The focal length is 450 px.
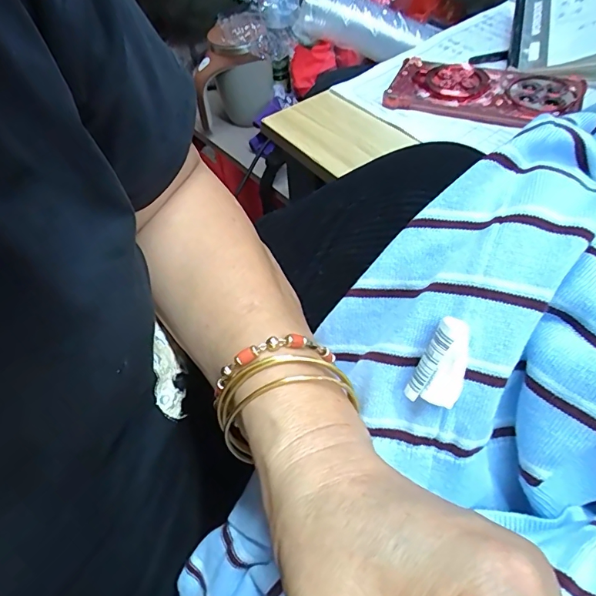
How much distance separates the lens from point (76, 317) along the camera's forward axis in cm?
16.6

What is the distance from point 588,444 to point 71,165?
228mm

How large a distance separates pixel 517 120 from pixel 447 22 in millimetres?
457

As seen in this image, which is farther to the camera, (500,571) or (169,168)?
(169,168)

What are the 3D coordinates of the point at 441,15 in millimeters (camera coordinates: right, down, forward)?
(241, -475, 758)

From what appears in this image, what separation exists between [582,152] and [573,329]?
9.0 centimetres

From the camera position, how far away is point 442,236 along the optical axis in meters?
0.204

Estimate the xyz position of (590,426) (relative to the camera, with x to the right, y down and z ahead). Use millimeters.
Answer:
(113, 49, 178)

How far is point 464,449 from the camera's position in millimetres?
195

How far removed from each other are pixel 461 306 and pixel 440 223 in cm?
4.1

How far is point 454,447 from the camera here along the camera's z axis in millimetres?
196

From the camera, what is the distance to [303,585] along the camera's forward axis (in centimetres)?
13.4

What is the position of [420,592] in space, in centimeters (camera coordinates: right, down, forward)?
(3.2, 7.7, 12.0)

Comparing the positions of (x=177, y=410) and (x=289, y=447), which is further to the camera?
(x=177, y=410)

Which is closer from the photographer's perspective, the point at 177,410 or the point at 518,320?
the point at 518,320

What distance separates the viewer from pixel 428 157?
263 millimetres

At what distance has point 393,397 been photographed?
203 millimetres

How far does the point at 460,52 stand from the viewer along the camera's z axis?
474 millimetres

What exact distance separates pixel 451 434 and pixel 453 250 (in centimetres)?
8.0

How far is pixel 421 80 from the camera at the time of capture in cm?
42.9

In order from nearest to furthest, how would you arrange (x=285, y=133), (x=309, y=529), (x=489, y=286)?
1. (x=309, y=529)
2. (x=489, y=286)
3. (x=285, y=133)

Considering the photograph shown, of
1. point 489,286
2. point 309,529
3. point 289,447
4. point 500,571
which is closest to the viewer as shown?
point 500,571

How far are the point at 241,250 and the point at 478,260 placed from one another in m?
0.123
